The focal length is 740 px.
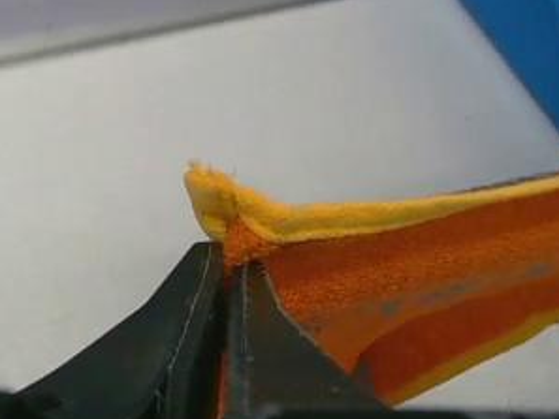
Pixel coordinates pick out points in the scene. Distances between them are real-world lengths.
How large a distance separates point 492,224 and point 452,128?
520 millimetres

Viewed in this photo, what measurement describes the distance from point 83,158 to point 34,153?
39 mm

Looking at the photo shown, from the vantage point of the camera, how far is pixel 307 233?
14.4 cm

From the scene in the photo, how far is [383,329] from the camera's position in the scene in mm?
194

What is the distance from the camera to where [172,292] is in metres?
0.12

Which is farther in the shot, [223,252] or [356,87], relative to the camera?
[356,87]

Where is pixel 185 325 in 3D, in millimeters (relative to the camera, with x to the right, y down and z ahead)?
(-13, 16, 100)

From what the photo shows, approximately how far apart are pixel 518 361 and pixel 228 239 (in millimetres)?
505

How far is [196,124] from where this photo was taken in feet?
2.08

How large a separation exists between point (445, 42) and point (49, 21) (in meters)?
0.38

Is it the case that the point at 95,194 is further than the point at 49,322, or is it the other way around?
the point at 95,194

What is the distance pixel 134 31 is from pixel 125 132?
125 millimetres

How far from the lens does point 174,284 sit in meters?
0.12

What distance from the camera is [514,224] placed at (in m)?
0.19

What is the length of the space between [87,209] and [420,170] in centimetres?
29.0

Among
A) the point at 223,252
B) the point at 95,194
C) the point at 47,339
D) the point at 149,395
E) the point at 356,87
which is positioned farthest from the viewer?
the point at 356,87

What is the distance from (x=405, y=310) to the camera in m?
0.19

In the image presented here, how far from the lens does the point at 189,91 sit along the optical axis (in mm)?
652

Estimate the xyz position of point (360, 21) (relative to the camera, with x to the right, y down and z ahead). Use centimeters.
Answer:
(8.0, -18.8, 73.7)

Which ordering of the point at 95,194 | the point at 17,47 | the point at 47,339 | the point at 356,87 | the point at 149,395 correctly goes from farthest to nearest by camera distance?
the point at 356,87 → the point at 17,47 → the point at 95,194 → the point at 47,339 → the point at 149,395

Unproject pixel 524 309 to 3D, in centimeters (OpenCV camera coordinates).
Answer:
(8.0, 3.3, 24.7)

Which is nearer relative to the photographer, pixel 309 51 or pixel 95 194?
pixel 95 194

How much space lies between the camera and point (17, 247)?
0.55 metres
